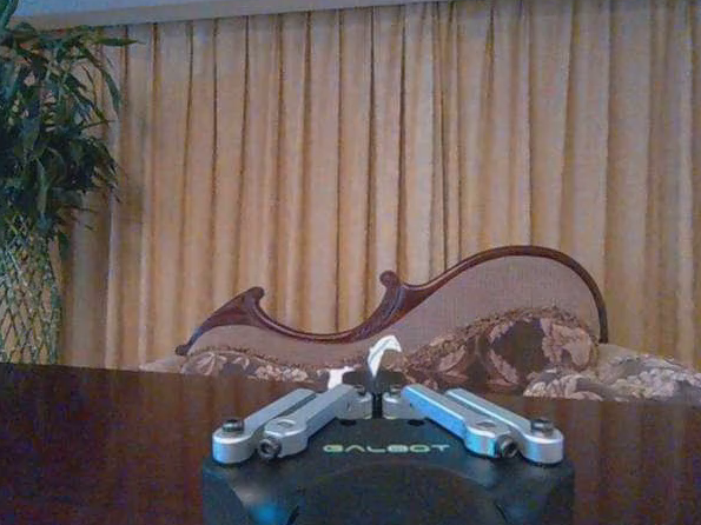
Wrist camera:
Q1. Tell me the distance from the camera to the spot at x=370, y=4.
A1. 7.8 feet

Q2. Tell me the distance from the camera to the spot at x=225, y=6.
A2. 7.9 feet

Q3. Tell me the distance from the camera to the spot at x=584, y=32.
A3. 7.5 feet

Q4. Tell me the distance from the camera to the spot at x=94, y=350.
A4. 8.6 feet

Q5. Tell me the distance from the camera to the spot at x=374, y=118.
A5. 7.9 feet

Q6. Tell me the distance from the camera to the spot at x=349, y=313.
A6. 7.9 feet

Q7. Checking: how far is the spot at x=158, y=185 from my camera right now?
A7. 8.5 feet

